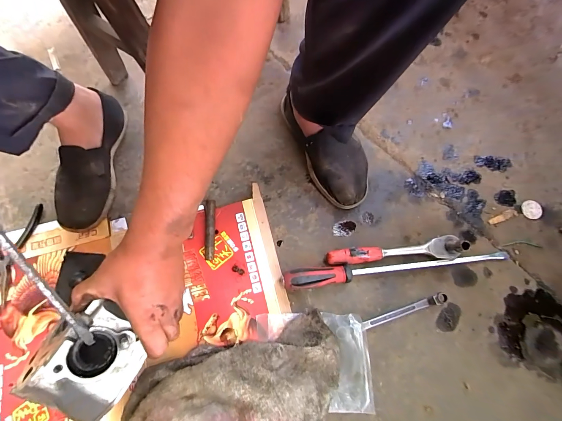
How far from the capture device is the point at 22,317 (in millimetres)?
481

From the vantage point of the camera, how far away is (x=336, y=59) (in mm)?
299

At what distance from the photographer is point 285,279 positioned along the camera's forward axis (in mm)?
464

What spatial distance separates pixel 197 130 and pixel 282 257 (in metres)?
0.32

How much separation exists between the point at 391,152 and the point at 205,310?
464mm

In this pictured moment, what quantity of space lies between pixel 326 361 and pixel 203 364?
0.596 ft

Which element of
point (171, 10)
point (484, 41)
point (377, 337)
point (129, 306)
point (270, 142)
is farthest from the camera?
point (484, 41)

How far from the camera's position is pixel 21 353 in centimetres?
46.8

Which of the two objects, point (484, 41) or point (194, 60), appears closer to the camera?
point (194, 60)

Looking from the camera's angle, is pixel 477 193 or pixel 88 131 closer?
pixel 88 131

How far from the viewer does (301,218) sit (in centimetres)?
52.6

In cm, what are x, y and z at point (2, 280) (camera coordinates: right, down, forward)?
(-48.2, 12.2, 49.3)

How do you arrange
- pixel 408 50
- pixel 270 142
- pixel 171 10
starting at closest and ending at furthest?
pixel 171 10 → pixel 408 50 → pixel 270 142

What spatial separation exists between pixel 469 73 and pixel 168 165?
2.215 ft

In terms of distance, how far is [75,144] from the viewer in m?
0.48

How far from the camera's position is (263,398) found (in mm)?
381

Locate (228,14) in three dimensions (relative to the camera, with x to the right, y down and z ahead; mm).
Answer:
(-34, -127, 185)

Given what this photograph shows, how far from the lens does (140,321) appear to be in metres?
0.30

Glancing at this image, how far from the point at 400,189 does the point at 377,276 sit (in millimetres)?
173

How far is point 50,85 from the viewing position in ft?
1.40

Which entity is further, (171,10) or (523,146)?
(523,146)

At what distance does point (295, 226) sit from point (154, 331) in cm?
28.5

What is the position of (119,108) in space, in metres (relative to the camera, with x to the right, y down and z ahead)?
(-0.313, -0.198, 0.555)
